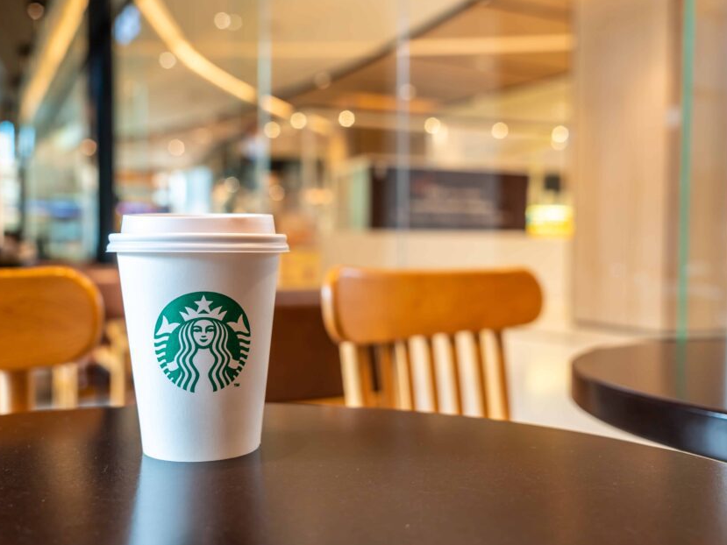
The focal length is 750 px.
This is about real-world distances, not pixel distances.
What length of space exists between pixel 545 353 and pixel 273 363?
326 cm

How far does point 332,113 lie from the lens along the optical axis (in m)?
8.15

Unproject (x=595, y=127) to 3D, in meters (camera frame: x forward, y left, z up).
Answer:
(5.33, -1.64, 1.03)

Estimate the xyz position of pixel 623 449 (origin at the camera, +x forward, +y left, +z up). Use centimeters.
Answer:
(56, -19, -13)

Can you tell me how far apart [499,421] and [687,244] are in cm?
343

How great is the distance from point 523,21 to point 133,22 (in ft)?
10.7

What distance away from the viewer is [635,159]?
4989 millimetres

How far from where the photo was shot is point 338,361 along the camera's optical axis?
1.91m

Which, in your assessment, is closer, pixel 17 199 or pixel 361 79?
pixel 17 199

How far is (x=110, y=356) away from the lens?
4259 millimetres

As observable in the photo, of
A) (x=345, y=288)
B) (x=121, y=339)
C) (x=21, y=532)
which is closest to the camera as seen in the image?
(x=21, y=532)

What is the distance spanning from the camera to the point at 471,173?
746cm

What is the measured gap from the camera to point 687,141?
3561 millimetres

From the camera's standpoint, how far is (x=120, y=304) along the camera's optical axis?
2442 millimetres

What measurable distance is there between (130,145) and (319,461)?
574cm

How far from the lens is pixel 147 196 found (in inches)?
227

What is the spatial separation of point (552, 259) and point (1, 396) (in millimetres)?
7306

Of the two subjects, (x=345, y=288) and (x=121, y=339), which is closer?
(x=345, y=288)

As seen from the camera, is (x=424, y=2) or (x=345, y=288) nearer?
(x=345, y=288)

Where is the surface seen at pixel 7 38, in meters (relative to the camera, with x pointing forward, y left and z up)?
(6.30, 2.96, 1.95)

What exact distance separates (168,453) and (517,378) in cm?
379

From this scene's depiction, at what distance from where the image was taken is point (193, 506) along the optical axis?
43cm

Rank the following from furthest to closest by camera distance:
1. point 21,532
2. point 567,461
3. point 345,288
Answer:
point 345,288 > point 567,461 > point 21,532
